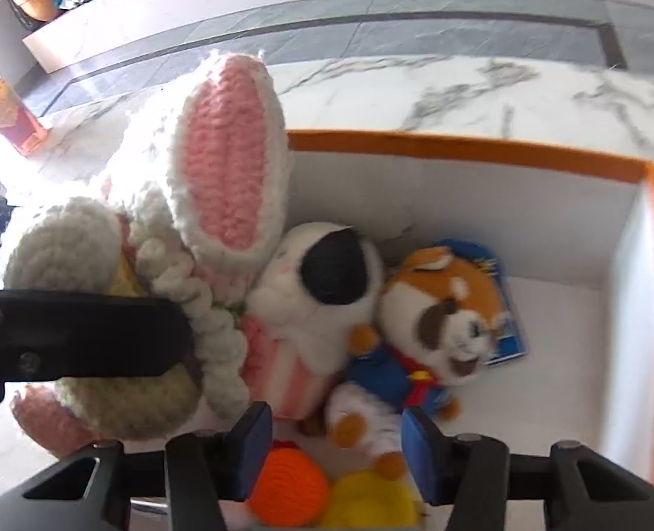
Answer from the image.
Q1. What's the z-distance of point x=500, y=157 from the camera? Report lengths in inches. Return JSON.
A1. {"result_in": 7.6}

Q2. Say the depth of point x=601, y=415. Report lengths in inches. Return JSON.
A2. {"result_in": 7.6}

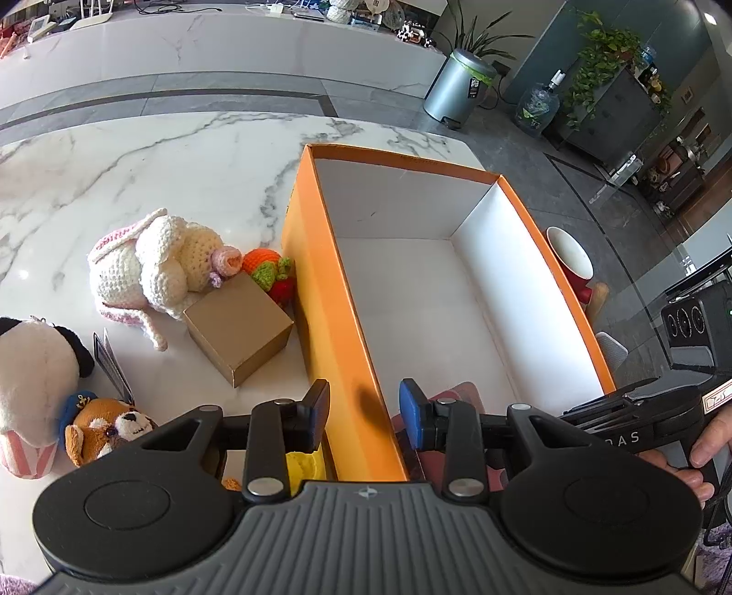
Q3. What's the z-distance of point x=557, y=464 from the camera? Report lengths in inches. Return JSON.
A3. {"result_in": 2.4}

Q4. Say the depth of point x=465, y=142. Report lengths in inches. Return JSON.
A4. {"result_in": 57.0}

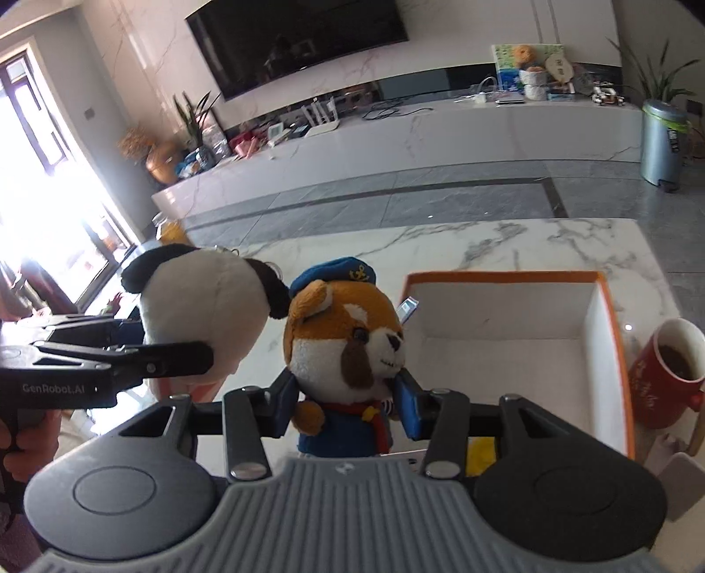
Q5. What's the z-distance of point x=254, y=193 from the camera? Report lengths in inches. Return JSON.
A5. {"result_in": 75.0}

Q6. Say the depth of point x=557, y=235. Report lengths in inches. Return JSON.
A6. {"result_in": 17.6}

